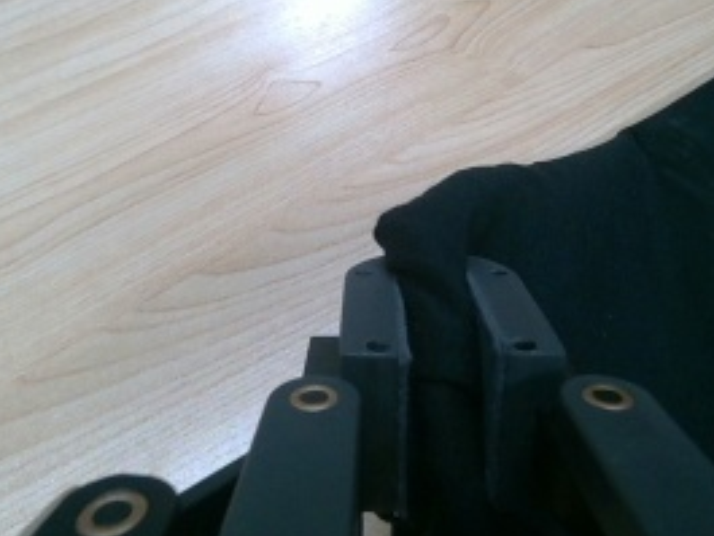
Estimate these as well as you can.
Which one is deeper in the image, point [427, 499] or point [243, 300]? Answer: Point [243, 300]
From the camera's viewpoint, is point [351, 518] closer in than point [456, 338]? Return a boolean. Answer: True
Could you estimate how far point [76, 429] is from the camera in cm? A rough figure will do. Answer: 17 cm
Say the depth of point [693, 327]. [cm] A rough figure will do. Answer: 20 cm
